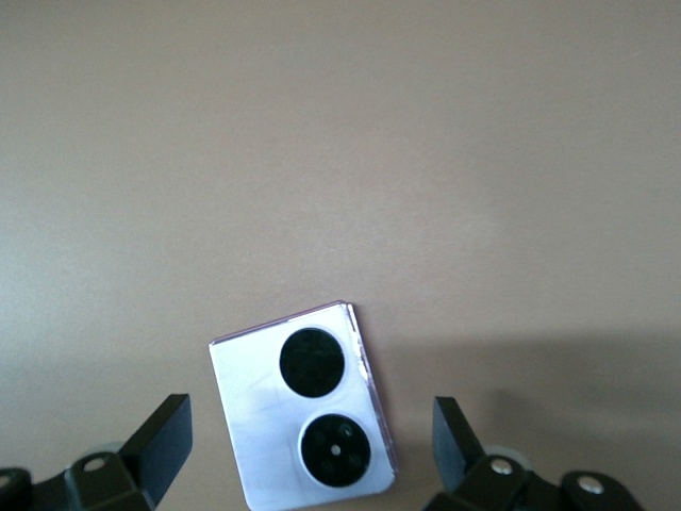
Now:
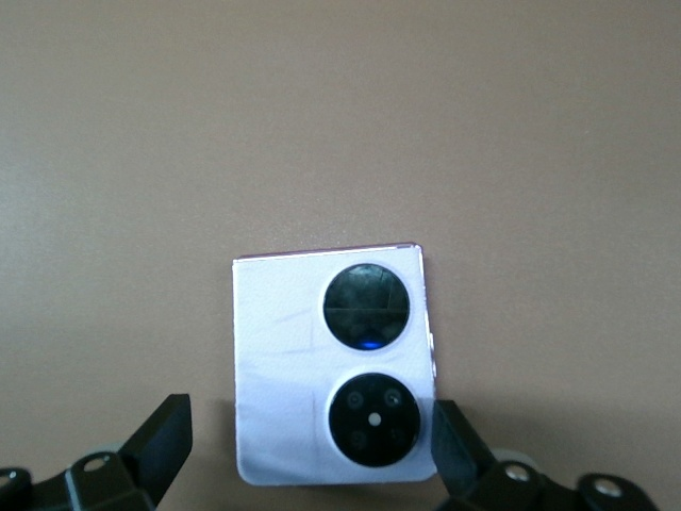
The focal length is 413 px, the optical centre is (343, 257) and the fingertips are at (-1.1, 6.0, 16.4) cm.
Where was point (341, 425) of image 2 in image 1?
[312, 459]
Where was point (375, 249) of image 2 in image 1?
[310, 314]
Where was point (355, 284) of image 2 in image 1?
[300, 346]
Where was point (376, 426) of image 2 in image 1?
[337, 455]
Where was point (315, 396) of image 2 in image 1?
[289, 439]
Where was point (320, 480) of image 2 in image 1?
[307, 503]
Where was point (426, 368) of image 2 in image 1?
[366, 403]
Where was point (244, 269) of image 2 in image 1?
[218, 351]
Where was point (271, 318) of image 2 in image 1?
[245, 385]
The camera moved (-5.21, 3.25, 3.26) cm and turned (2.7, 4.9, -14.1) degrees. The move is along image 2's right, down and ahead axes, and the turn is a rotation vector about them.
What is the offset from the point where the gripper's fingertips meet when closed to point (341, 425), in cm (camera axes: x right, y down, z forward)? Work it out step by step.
Same point in image 1: (312, 459)
Lens distortion: small
Without the rotation = (312, 459) rotated by (-2.7, -4.9, 14.1) degrees = (222, 468)
Disparity in x = 222 - 341 = -119 px
Pixels from centre = 222 - 343 = -121 px
Depth = (focal length · move right - pixels from centre · move ahead) / disparity = (413 · (-5.21) - (-121) · 3.26) / (-119) = (-2151.73 - (-394.46)) / (-119) = -1757.27 / (-119) = 14.8 cm
Right of the camera = (x - centre x) · depth / focal length = (341 - 343) · 14.8 / 413 = -0.1 cm
Down from the camera = (y - centre y) · depth / focal length = (425 - 257) · 14.8 / 413 = 6.0 cm
From the fingertips = (right, down, depth) - fingertips = (-0.1, 6.0, 14.8) - (-1.1, 6.0, 16.4) = (1.0, 0.0, -1.6) cm
Between the fingers? yes
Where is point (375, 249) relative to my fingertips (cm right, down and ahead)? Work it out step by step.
Same point in image 1: (310, 314)
Lens distortion: small
Without the rotation = (310, 314) rotated by (-2.7, -4.9, 14.1) degrees = (258, 320)
Disparity in x = 258 - 375 = -117 px
Pixels from centre = 258 - 343 = -85 px
Depth = (focal length · move right - pixels from centre · move ahead) / disparity = (413 · (-5.21) - (-85) · 3.26) / (-117) = (-2151.73 - (-277.1)) / (-117) = -1874.63 / (-117) = 16.0 cm
Right of the camera = (x - centre x) · depth / focal length = (375 - 343) · 16.0 / 413 = 1.2 cm
Down from the camera = (y - centre y) · depth / focal length = (249 - 257) · 16.0 / 413 = -0.3 cm
From the fingertips = (right, down, depth) - fingertips = (1.2, -0.3, 16.0) - (-1.1, 6.0, 16.4) = (2.3, -6.3, -0.4) cm
Between the fingers? no
